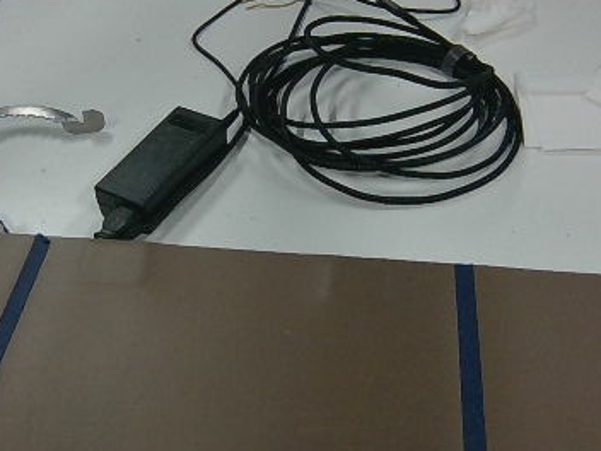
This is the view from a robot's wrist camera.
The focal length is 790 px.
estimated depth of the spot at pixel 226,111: 26.1 inches
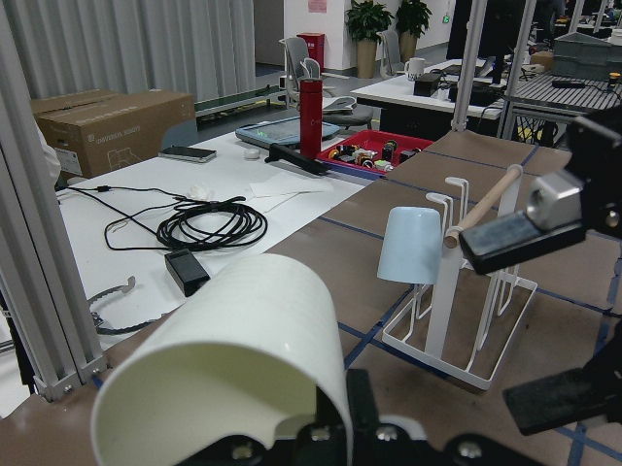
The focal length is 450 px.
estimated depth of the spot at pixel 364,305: 24.6 inches
